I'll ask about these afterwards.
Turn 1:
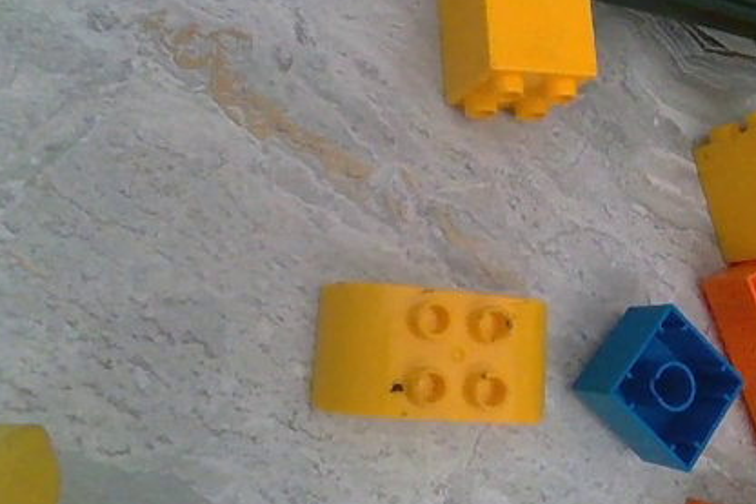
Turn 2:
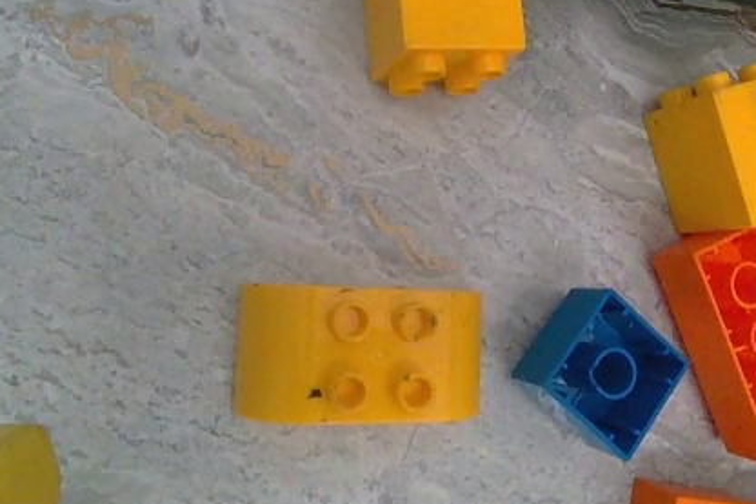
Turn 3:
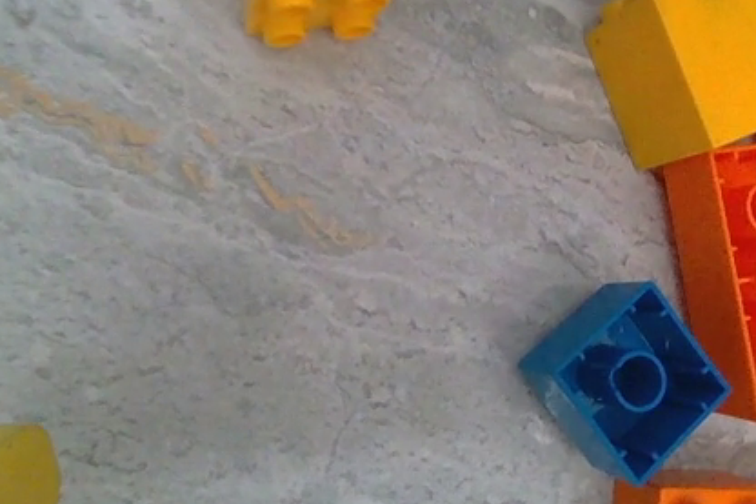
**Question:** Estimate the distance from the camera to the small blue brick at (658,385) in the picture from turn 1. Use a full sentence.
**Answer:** The range from the camera to the small blue brick at (658,385) in the picture from turn 1 is 198 mm.

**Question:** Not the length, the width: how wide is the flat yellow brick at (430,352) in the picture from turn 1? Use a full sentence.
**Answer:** Side to side, the width of the flat yellow brick at (430,352) in the picture from turn 1 is about 31 mm.

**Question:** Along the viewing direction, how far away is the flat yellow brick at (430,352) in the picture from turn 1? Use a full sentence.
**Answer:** The distance from the camera to the flat yellow brick at (430,352) in the picture from turn 1 comes out to 174 mm.

